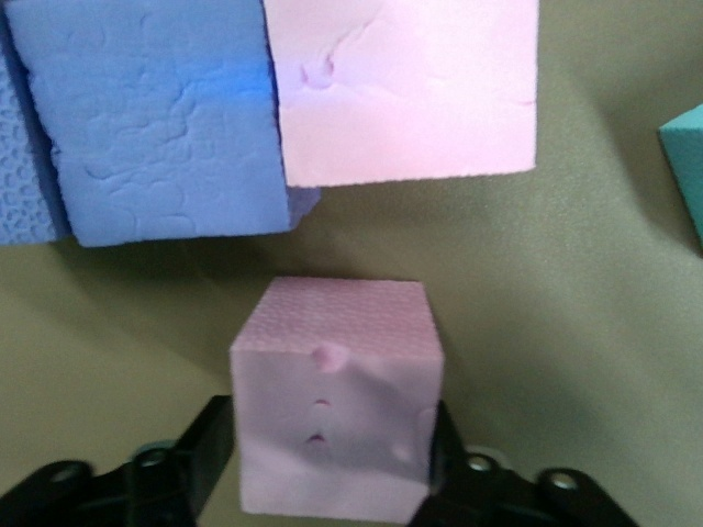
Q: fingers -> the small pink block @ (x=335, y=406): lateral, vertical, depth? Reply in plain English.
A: 0.5 cm to the right, 2.6 cm up and 3.9 cm back from the fingertips.
